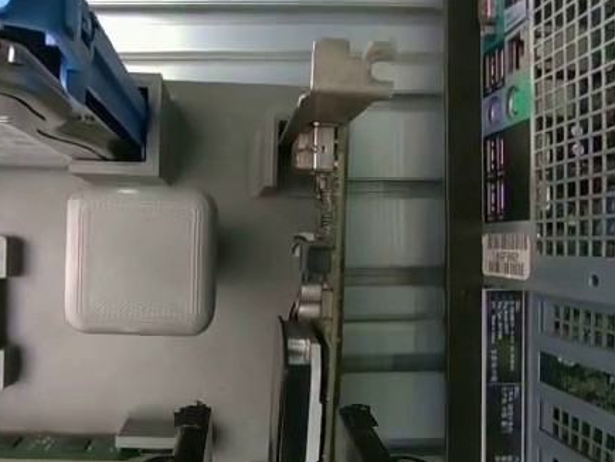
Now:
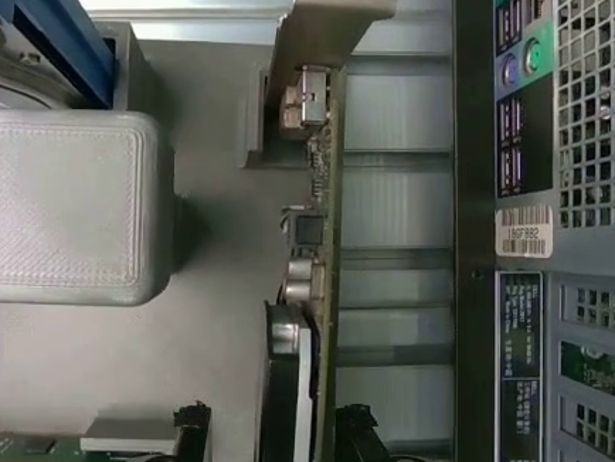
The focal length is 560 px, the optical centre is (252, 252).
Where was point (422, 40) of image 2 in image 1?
[418, 79]
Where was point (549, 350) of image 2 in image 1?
[529, 359]
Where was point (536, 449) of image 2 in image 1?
[518, 447]
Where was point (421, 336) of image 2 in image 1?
[416, 345]
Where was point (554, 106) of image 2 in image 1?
[531, 149]
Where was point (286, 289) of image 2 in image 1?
[299, 308]
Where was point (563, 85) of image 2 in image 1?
[538, 131]
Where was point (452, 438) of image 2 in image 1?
[444, 437]
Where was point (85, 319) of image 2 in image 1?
hidden
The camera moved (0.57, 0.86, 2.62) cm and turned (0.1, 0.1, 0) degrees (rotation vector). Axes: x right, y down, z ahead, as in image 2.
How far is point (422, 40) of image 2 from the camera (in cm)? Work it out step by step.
Match in image 1: (418, 79)
Lens distortion: small
Corrected for the turn = (418, 79) rotated by (-0.1, -0.1, 0) degrees = (417, 80)
Parallax in y = 80 - 40 = 40 px
Pixels from centre = 80 - 252 = -172 px
Depth = (focal length * move down - pixels from centre * move ahead) / parallax = (560 * 0.86 - (-172) * 2.62) / 40 = (481.6 - (-450.64)) / 40 = 932.24 / 40 = 23.3 cm
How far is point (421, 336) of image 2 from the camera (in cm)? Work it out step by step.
Match in image 1: (416, 345)
Lens distortion: small
Corrected for the turn = (416, 345) rotated by (-0.1, -0.1, 0) degrees = (415, 346)
Parallax in y = 346 - 336 = 10 px
Pixels from centre = 346 - 252 = 94 px
Depth = (focal length * move down - pixels from centre * move ahead) / parallax = (560 * 0.86 - 94 * 2.62) / 10 = (481.6 - 246.28) / 10 = 235.32 / 10 = 23.5 cm
